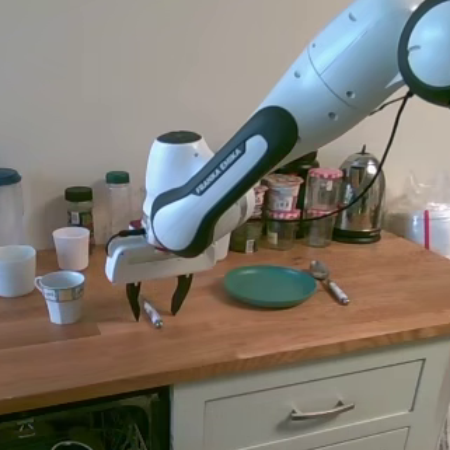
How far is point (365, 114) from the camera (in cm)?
64.2
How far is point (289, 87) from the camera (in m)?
0.643
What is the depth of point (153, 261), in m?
0.944
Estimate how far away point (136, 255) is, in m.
0.926
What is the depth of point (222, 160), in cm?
68.7
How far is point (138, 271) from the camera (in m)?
0.944
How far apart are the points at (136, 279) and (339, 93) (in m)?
0.454
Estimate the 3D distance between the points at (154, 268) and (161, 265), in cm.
1.3
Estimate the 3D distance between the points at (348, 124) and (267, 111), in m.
0.096
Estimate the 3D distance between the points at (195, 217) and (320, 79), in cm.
22.1
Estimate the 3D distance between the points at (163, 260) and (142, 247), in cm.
5.1
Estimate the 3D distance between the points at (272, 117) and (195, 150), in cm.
19.0
